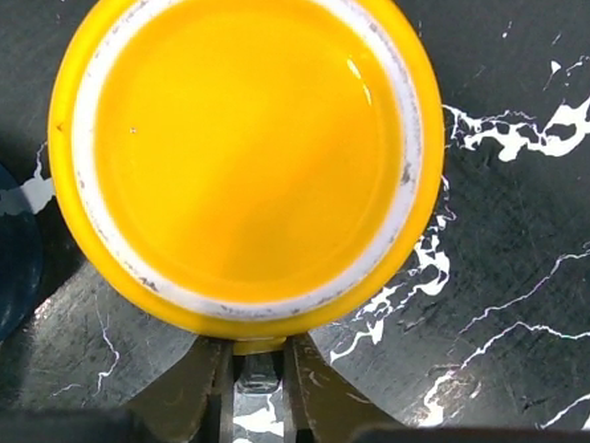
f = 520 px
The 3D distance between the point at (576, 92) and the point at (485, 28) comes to 0.041 m.
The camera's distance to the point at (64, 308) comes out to 0.189 m.
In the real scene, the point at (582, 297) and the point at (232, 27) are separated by 0.179 m, point to point.
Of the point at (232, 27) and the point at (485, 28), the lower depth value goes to the point at (232, 27).
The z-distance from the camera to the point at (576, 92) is 0.196 m.
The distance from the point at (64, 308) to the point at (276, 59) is 0.135 m.
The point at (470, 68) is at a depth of 0.191 m.
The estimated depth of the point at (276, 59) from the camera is 0.106 m.
